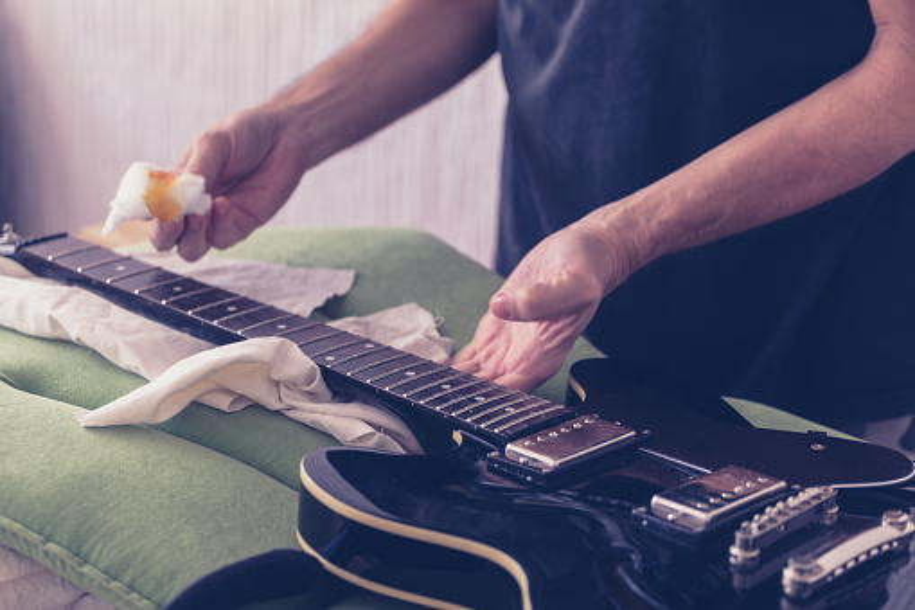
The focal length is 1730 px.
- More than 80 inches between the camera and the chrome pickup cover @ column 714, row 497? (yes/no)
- No
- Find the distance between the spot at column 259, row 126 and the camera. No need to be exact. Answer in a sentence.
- The image puts the spot at column 259, row 126 at a depth of 48 inches.
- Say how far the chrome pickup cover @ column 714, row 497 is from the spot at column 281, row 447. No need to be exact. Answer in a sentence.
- distance from the chrome pickup cover @ column 714, row 497 to the spot at column 281, row 447 is roughly 9 inches
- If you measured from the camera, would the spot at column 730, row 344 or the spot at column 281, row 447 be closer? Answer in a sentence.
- Between the spot at column 730, row 344 and the spot at column 281, row 447, the one closer to the camera is the spot at column 281, row 447.
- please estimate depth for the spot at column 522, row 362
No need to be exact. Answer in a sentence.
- The camera sees the spot at column 522, row 362 at a depth of 40 inches.
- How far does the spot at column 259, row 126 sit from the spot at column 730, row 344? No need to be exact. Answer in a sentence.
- Going straight from the spot at column 730, row 344 to the spot at column 259, row 126 covers 14 inches.
